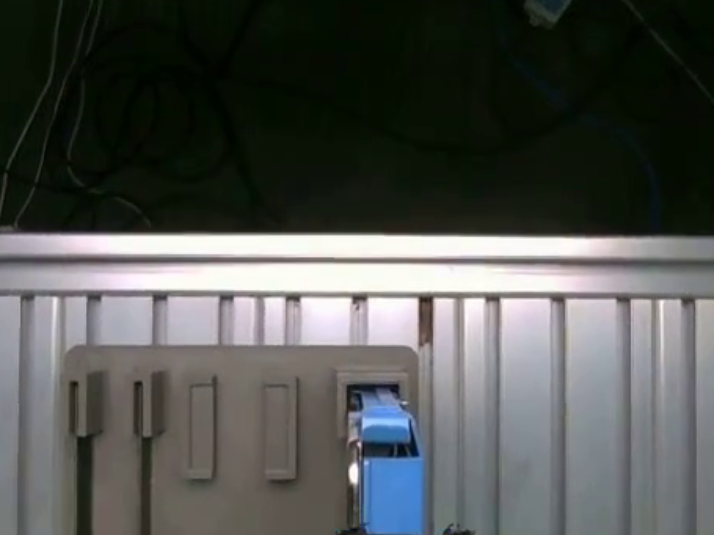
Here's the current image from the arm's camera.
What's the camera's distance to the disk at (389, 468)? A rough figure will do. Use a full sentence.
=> The disk at (389, 468) sits 0.2 metres from the camera.
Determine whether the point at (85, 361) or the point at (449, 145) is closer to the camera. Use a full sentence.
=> Between the point at (85, 361) and the point at (449, 145), the lens is nearest to the point at (85, 361).
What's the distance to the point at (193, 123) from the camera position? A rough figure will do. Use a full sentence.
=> Along the camera's viewing axis, the point at (193, 123) is 1.2 metres out.
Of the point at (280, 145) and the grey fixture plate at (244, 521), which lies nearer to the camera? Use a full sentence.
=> Of the point at (280, 145) and the grey fixture plate at (244, 521), the one in front from the camera's view is the grey fixture plate at (244, 521).
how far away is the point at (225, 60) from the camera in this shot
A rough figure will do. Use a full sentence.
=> The picture puts the point at (225, 60) at a depth of 1.2 metres.
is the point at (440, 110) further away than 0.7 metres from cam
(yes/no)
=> yes
